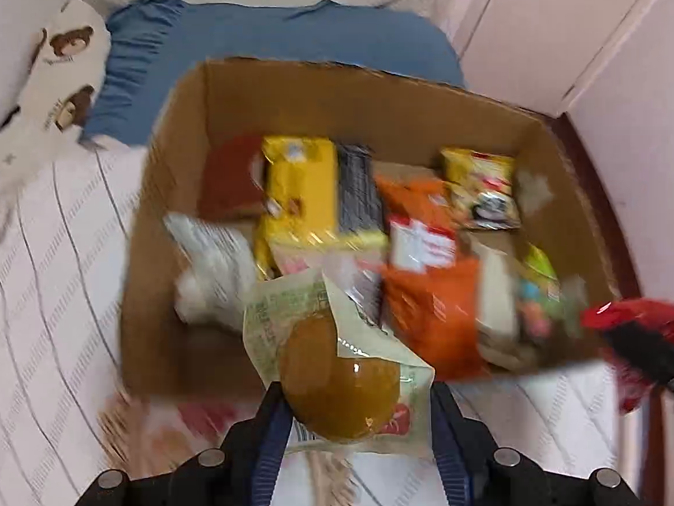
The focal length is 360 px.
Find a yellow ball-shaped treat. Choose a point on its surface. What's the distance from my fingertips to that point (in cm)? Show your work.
Where the fingertips would meet: at (355, 387), depth ≈ 13.1 cm
Yellow ball-shaped treat: at (342, 398), depth ≈ 10.7 cm
Forward = object depth − fingertip depth = 10.7 − 13.1 = -2.4 cm
Right of the fingertips ≈ -0.4 cm
Down from the fingertips ≈ -0.3 cm
Total distance = √(forward² + right² + down²) = √((-2.4)² + (-0.4)² + (-0.3)²) = 2.5 cm
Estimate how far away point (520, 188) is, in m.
0.332
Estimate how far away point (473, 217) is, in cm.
32.7
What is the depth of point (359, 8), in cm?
103.3
